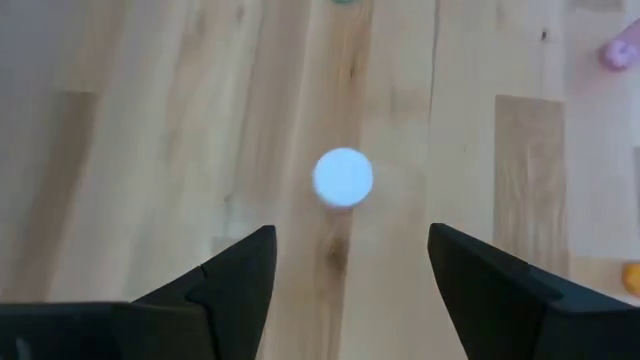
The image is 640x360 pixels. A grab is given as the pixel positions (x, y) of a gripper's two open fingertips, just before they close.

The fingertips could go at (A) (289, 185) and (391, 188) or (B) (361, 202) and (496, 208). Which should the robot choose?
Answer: A

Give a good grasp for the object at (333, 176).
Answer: [[297, 174], [382, 202]]

